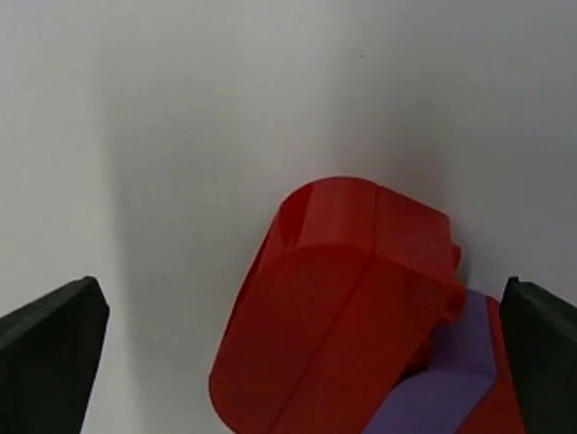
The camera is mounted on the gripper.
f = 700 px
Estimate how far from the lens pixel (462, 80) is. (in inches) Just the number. 5.9
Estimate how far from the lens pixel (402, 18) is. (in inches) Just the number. 5.7
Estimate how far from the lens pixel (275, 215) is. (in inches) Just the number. 6.6
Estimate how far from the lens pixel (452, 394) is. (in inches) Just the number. 6.0
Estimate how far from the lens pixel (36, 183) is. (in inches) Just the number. 7.1
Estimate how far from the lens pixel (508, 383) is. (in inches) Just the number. 5.9
